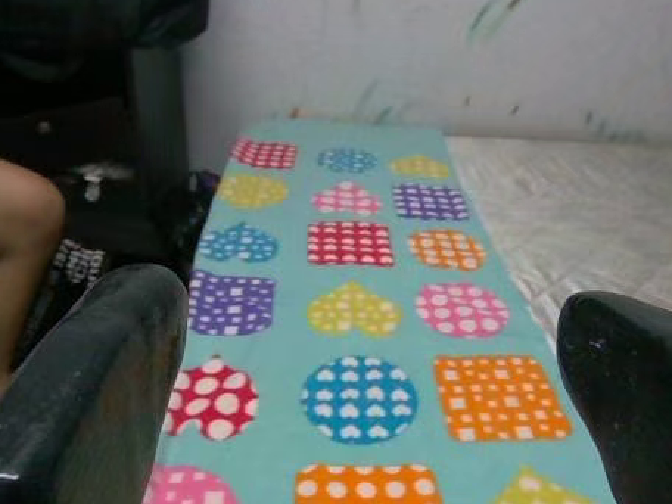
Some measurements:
### distance camera the surface at column 512, row 226
In millimeters, please.
~1024 millimeters

### distance camera the surface at column 245, row 211
In millimeters, please.
~994 millimeters

### distance camera the surface at column 117, row 358
In millimeters, please.
~70 millimeters

### distance camera the surface at column 497, row 416
In millimeters, please.
~635 millimeters

### distance camera the surface at column 49, row 404
In millimeters, please.
~60 millimeters

